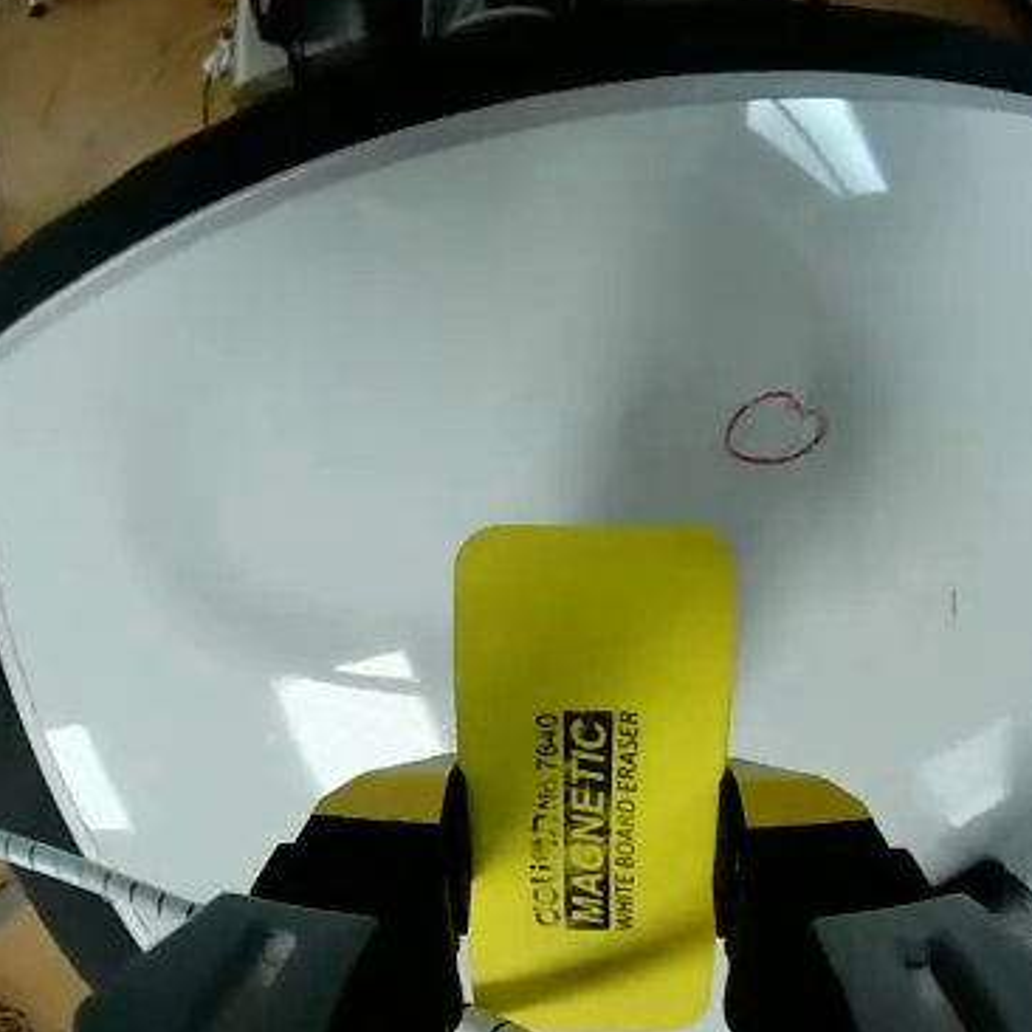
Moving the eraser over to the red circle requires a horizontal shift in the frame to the right.
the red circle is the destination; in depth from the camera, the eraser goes farther
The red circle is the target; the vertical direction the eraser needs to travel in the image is up.
